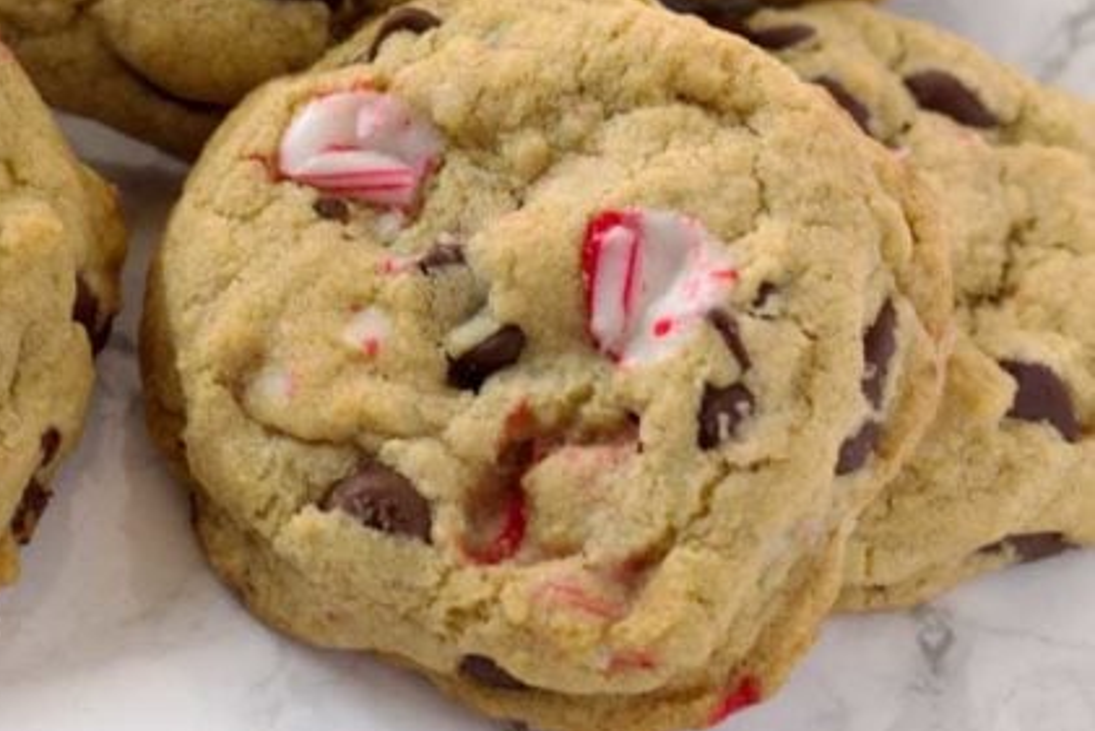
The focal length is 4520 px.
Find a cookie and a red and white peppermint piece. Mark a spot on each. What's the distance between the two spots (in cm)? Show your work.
Cookie: at (542, 352), depth ≈ 40.5 cm
Red and white peppermint piece: at (648, 282), depth ≈ 40.4 cm
Difference across the image ≈ 1.1 cm
Depth difference = 40.5 - 40.4 = 0.1 cm
Distance = √(difference across the image² + depth difference²) = √(1.1² + 0.1²) = 1.1 cm
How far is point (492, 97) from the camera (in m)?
0.417
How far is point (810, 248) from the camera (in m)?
0.403
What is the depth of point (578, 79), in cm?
41.7
